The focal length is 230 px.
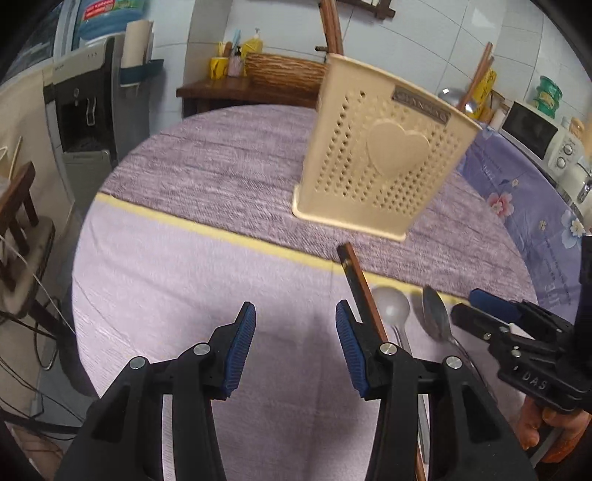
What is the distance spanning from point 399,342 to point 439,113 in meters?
0.181

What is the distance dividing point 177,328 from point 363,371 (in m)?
0.118

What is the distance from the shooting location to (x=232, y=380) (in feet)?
0.228

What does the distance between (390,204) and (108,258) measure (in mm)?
261

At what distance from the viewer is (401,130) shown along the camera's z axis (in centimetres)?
14.3

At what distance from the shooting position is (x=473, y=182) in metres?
0.749

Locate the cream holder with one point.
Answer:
(385, 163)

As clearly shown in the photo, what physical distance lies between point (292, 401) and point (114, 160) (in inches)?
34.72

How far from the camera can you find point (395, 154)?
0.160 metres

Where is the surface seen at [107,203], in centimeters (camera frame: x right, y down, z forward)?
(-20.6, -4.9, 17.9)

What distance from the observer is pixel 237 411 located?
0.104 m

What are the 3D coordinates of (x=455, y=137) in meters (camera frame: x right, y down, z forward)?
(0.132, -0.092, 0.137)

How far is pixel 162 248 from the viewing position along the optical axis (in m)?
0.164

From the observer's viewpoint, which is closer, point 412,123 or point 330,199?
point 412,123

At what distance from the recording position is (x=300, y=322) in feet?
0.501

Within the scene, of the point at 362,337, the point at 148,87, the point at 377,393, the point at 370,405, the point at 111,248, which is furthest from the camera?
the point at 148,87

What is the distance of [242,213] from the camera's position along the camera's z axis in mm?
210

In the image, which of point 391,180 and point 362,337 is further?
point 391,180
